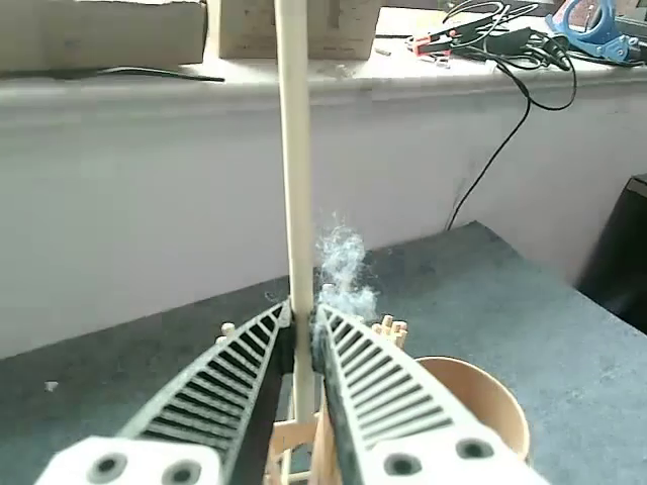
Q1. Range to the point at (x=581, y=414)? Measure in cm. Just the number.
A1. 47

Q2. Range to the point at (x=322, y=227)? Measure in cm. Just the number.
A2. 59

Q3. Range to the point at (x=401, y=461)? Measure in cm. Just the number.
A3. 7

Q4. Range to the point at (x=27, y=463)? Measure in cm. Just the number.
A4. 36

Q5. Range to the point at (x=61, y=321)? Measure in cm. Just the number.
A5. 46

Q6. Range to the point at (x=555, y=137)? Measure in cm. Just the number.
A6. 78

